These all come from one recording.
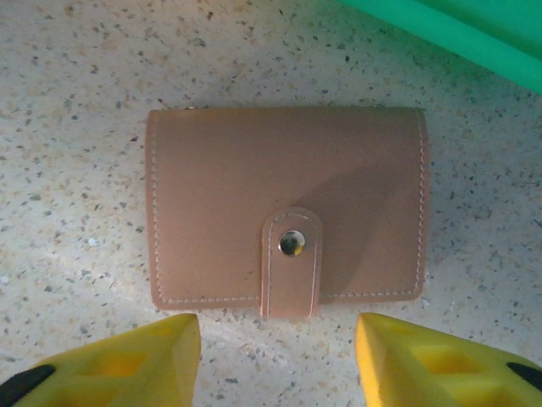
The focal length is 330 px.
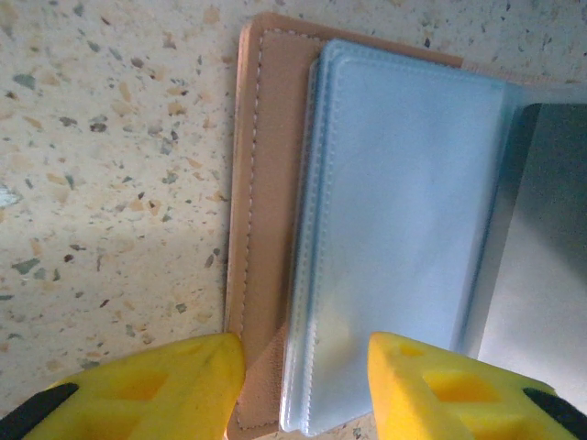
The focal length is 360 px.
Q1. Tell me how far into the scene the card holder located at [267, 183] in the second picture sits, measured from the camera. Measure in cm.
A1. About 7.8 cm.

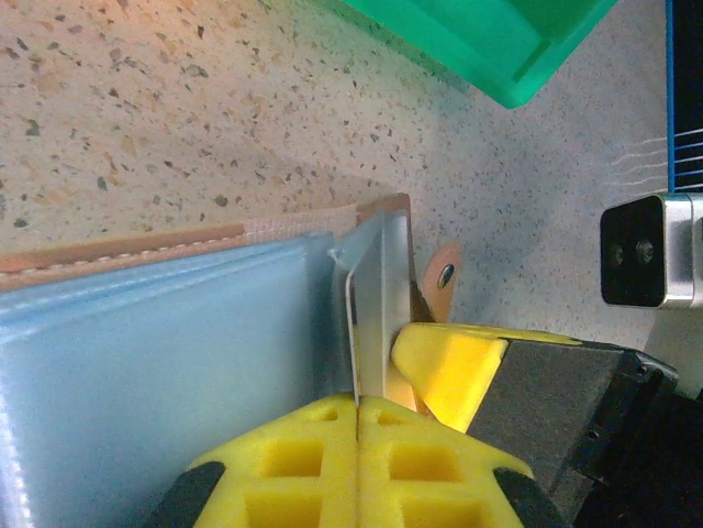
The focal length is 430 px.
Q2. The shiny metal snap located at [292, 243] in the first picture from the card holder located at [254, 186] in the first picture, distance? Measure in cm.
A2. About 2.5 cm.

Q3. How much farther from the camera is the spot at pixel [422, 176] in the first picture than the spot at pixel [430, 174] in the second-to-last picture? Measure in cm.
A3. 3.7 cm.

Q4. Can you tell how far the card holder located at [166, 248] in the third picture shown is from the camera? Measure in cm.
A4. About 11.1 cm.

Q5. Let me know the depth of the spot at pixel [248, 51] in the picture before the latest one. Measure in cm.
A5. About 7.0 cm.

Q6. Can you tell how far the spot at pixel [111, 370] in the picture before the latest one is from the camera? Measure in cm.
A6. About 6.8 cm.

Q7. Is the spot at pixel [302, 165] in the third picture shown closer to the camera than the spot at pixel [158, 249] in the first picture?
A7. No.

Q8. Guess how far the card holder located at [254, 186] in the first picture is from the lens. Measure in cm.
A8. About 12.1 cm.

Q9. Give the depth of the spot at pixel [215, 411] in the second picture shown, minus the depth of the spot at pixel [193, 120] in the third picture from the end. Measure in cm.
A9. -4.3 cm.

